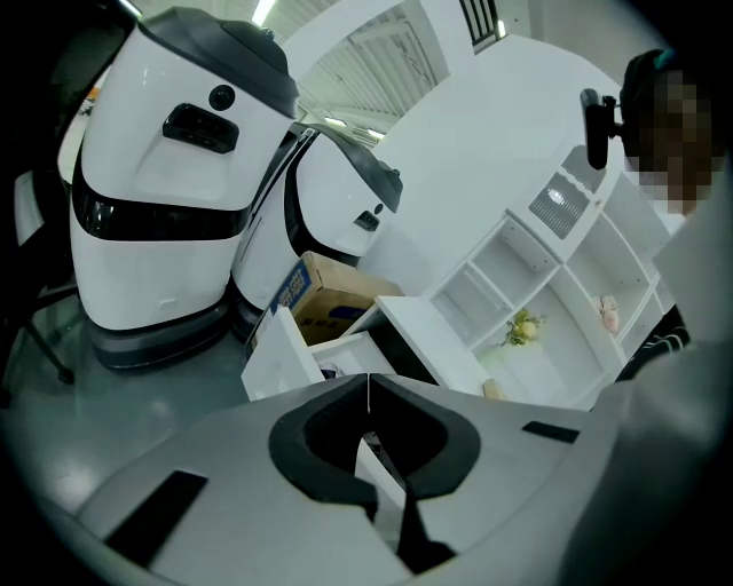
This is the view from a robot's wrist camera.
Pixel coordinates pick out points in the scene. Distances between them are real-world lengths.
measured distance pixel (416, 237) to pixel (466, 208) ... 339 mm.
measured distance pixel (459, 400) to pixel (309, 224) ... 673 mm.
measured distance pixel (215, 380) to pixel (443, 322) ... 1070 mm.
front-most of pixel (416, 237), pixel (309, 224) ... Pixel (309, 224).
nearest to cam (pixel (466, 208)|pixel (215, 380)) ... Pixel (215, 380).
